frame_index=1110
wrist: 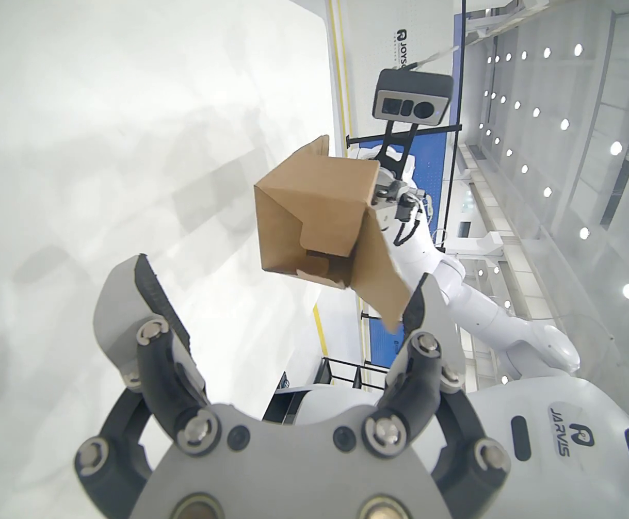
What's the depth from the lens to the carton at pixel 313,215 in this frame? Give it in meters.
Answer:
0.176
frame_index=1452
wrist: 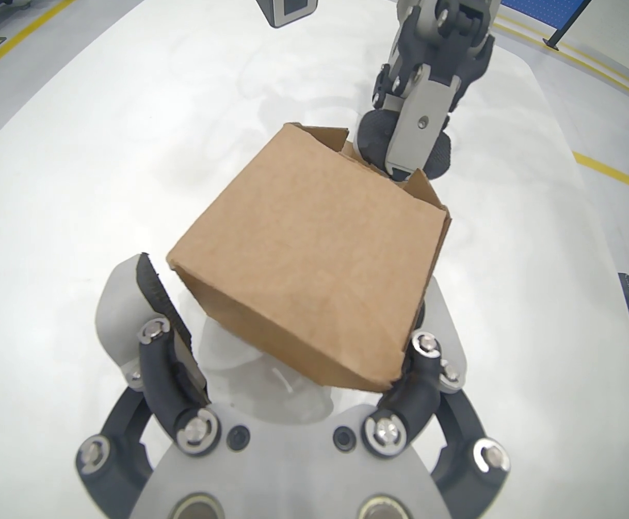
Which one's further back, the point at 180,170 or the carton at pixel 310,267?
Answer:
point at 180,170
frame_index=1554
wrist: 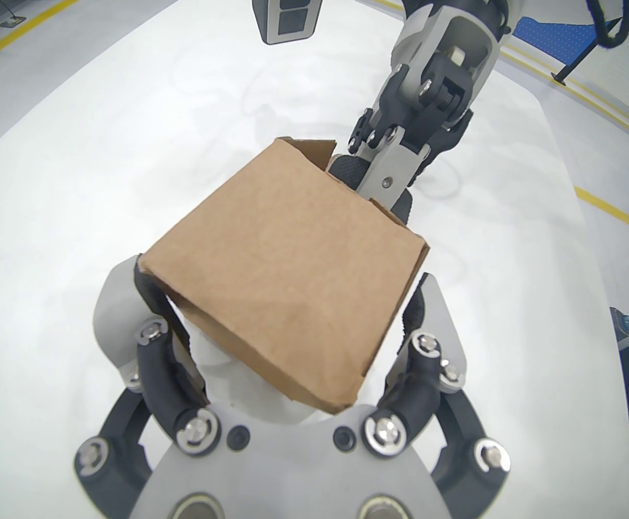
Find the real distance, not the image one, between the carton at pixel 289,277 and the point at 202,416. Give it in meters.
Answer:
0.050
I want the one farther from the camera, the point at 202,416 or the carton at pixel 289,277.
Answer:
carton at pixel 289,277
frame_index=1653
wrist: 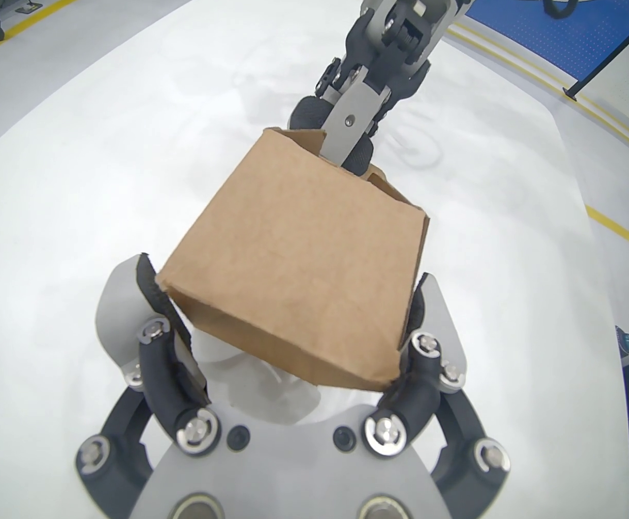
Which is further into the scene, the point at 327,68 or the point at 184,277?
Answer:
point at 327,68
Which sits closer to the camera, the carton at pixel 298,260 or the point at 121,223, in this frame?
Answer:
carton at pixel 298,260
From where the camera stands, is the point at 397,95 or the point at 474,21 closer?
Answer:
point at 397,95
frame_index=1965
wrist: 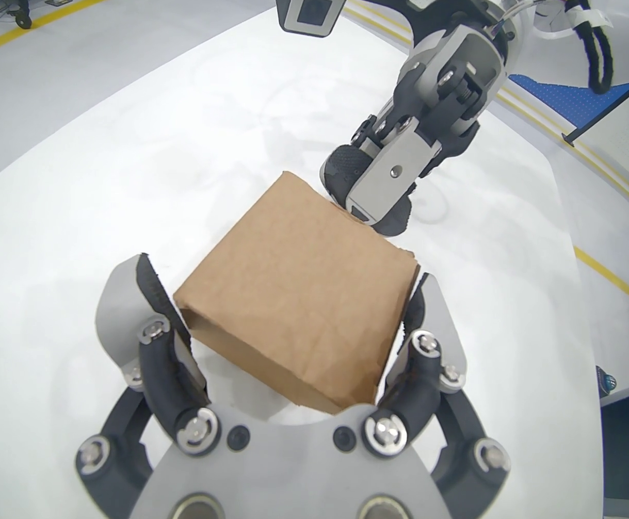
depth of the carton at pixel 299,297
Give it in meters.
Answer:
0.093
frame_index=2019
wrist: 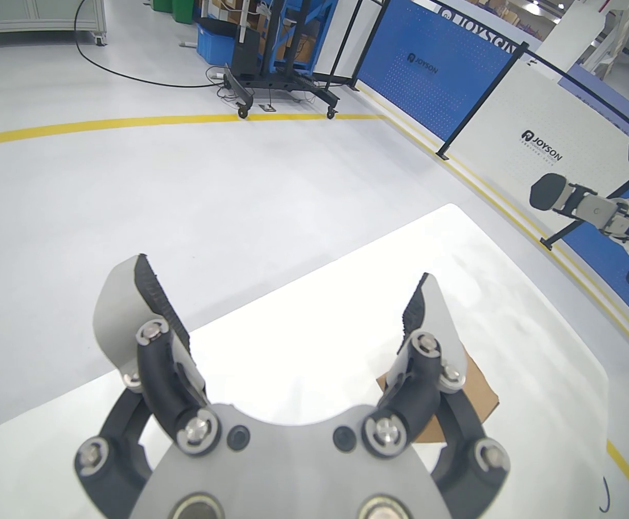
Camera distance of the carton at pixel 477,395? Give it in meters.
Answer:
0.280
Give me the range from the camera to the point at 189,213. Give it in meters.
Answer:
1.114
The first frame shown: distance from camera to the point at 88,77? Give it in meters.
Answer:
0.142
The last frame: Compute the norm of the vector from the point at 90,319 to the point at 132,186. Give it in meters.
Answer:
0.668
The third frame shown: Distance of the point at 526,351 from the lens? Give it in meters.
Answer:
0.205
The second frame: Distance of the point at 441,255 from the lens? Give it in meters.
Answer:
0.206
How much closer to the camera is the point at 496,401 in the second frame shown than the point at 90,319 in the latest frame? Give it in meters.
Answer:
0.543
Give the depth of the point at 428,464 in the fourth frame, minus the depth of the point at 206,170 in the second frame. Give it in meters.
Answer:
-0.043
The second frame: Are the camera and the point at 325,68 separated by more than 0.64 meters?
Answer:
No
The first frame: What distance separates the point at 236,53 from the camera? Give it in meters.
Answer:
0.282
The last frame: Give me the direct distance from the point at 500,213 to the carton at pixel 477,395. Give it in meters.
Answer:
2.985
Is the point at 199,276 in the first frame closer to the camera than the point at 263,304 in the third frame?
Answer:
No
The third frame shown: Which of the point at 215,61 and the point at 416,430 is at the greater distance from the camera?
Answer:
point at 215,61
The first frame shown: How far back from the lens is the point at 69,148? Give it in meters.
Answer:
0.137
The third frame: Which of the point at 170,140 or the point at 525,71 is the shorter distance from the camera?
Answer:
point at 170,140
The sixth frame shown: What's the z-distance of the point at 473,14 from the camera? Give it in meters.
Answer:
2.413
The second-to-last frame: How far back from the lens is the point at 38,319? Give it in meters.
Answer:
0.117
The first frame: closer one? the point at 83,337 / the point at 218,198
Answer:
point at 83,337
